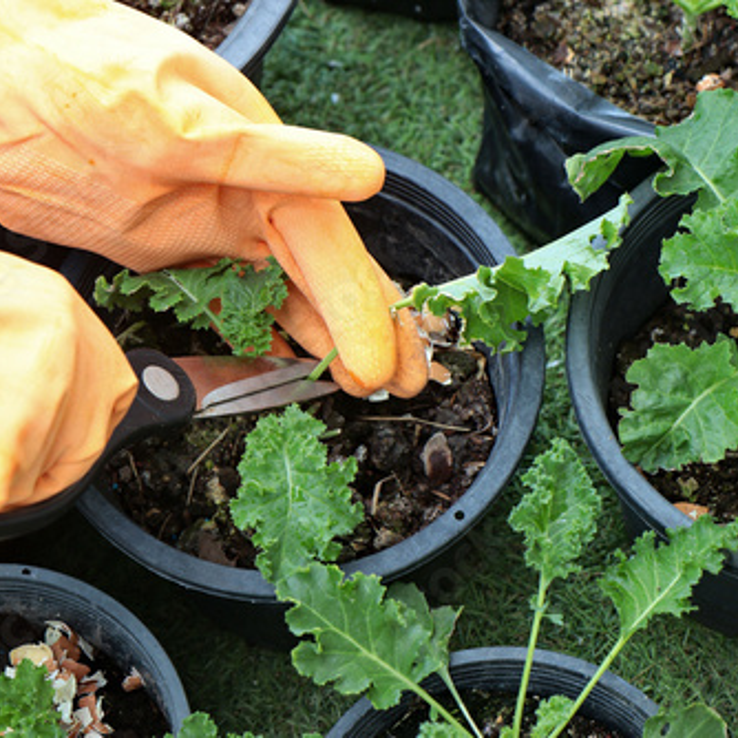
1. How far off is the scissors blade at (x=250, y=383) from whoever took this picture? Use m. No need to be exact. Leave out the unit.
0.92
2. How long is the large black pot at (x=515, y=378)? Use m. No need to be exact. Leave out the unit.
0.25
